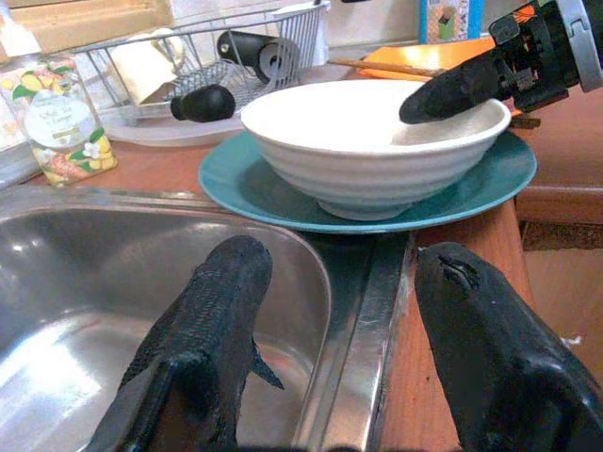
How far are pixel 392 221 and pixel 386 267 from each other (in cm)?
3.0

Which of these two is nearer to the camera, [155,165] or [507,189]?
[507,189]

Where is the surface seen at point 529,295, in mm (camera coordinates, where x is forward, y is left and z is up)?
(207, -122, -36)

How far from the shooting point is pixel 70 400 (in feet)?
1.137

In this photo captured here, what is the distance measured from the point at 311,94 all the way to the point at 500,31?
5.21 inches

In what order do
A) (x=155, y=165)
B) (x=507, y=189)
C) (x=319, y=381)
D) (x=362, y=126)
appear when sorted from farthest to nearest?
(x=155, y=165)
(x=362, y=126)
(x=507, y=189)
(x=319, y=381)

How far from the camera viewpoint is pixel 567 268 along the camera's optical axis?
1.163 feet

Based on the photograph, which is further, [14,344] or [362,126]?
[14,344]

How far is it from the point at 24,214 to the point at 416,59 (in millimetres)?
488

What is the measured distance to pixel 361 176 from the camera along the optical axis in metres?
0.186

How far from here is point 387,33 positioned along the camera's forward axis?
76.4 cm

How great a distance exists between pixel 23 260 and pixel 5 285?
2.9 centimetres

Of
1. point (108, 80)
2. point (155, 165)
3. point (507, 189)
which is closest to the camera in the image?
point (507, 189)

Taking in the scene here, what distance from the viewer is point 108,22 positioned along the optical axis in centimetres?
59.0

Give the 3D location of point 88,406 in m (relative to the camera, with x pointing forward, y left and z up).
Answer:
(0.338, 0.194, -0.159)

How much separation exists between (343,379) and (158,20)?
0.734 meters

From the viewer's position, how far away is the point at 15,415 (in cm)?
33.9

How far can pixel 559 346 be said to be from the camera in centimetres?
6.1

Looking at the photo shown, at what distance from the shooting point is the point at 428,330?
0.096 m

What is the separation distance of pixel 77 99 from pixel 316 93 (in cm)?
26.7

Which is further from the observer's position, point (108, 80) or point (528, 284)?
point (108, 80)

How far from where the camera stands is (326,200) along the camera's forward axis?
0.739 feet

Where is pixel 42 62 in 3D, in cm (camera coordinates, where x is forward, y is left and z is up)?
(36.9, 25.7, 16.3)
